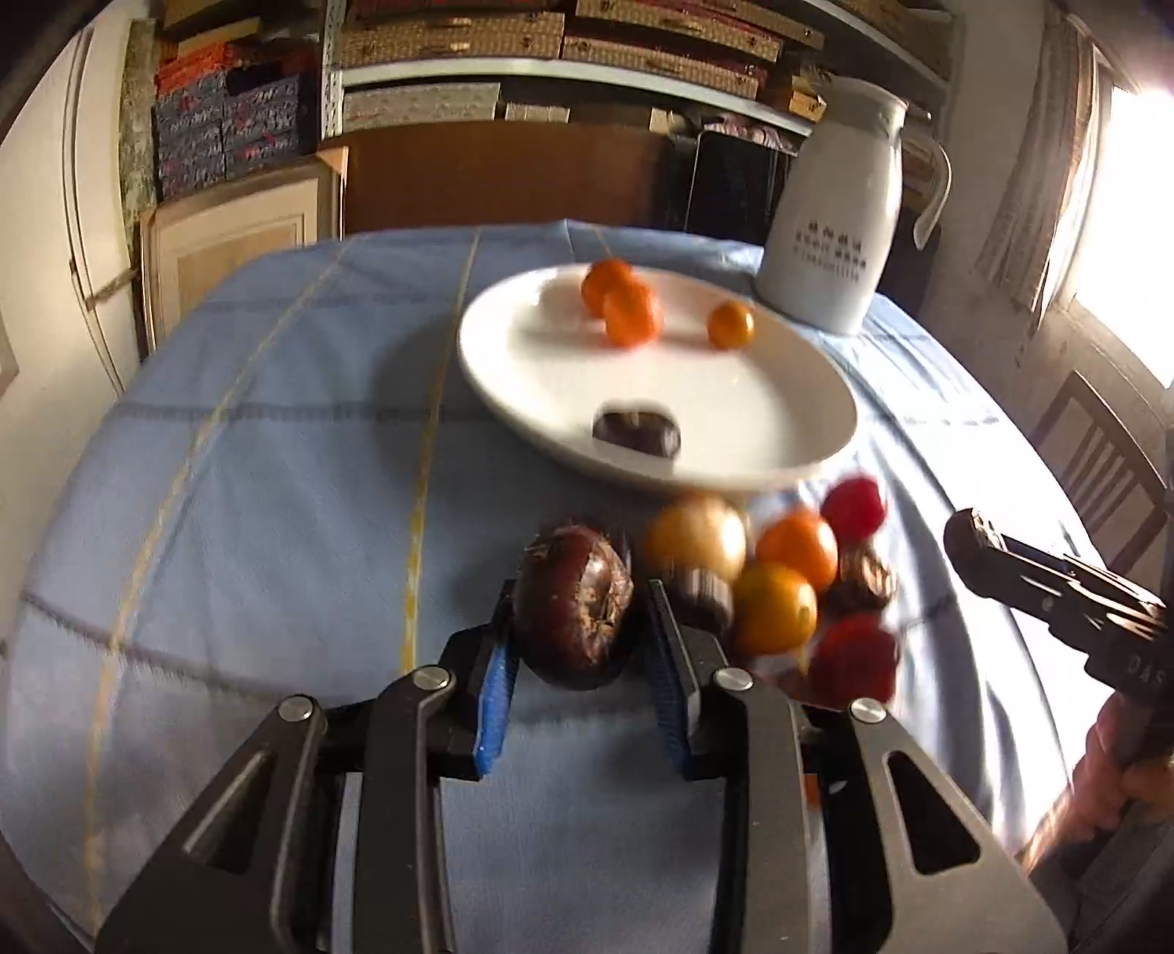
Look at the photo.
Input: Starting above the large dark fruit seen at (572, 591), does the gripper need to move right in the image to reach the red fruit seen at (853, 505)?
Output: yes
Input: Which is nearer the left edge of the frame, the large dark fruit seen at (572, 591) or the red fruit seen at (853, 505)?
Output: the large dark fruit
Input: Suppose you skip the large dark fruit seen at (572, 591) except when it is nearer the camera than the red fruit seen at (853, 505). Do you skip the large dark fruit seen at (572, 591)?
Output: no
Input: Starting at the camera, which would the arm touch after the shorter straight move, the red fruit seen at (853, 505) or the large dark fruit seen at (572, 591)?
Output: the large dark fruit
